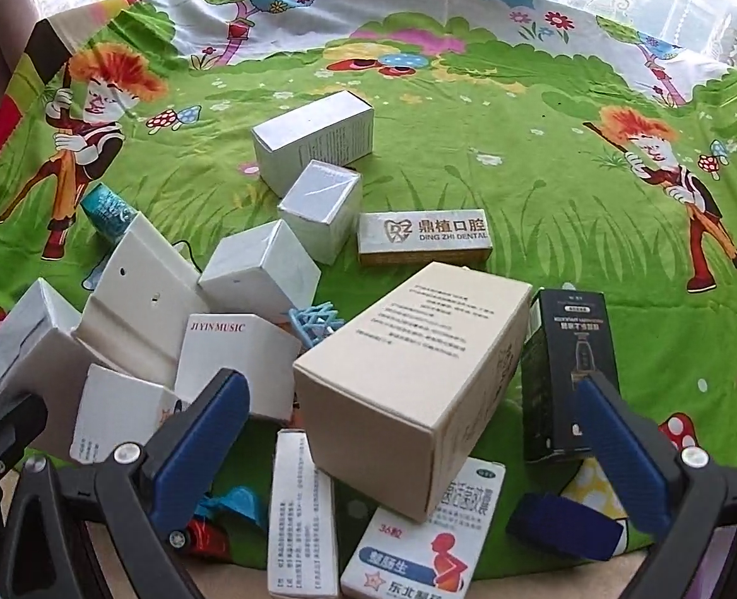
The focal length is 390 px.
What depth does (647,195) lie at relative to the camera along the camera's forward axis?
269 millimetres

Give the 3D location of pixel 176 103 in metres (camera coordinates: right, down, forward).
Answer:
(-0.209, -0.197, 0.335)

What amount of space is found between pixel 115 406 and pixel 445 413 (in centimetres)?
11.6

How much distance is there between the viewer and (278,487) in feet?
0.443

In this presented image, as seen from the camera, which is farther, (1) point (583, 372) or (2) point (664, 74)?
(2) point (664, 74)

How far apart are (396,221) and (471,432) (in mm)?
139

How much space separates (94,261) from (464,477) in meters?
0.274

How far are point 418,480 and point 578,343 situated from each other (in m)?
0.107

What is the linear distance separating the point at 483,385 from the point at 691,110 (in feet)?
1.653

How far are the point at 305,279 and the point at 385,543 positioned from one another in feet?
0.424

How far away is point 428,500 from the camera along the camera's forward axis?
0.110 m

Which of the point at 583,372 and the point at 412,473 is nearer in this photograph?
the point at 412,473

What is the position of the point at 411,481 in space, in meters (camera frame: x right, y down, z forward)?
(0.012, 0.055, 0.108)

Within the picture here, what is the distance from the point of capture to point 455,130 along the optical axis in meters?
0.302

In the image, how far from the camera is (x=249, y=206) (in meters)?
0.258

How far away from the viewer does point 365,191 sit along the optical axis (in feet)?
0.864

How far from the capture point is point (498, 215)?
9.97 inches

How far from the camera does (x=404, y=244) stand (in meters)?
0.220

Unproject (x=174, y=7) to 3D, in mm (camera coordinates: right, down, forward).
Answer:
(-282, -381, 368)

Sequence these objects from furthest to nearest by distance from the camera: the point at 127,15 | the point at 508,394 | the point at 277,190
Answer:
1. the point at 127,15
2. the point at 277,190
3. the point at 508,394

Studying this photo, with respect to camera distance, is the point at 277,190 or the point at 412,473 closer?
the point at 412,473

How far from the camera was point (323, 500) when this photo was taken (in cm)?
13.2

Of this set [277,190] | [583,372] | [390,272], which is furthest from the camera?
[277,190]
